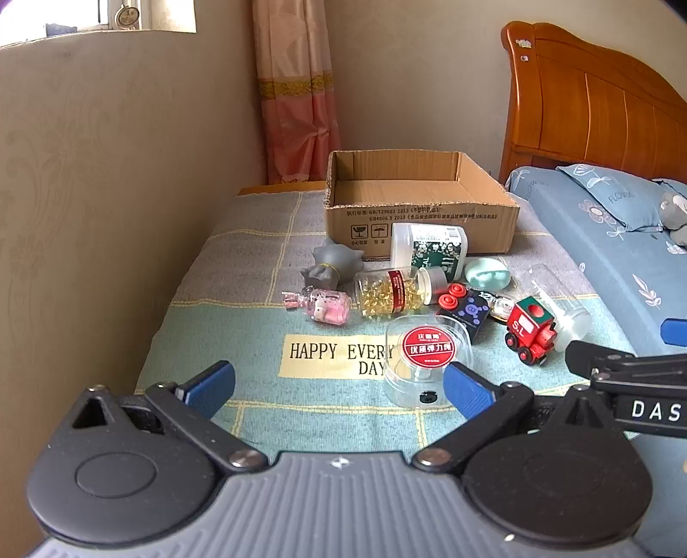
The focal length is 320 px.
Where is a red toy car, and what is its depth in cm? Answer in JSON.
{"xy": [530, 336], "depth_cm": 25.8}
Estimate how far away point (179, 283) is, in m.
0.496
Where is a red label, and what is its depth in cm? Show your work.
Location: (428, 345)
Endpoints: (401, 344), (455, 349)
Size in pixels = √((455 − 401)² + (349 − 344)²) = 54 px
True size ≈ 4.5 cm
Depth = focal length × true size ÷ size in pixels = 320 × 4.5 ÷ 54 = 26.7 cm
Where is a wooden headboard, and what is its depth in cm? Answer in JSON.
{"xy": [583, 101], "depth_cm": 84.1}
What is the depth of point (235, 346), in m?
0.313
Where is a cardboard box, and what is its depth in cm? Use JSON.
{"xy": [380, 189], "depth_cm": 54.9}
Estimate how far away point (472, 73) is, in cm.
98.3
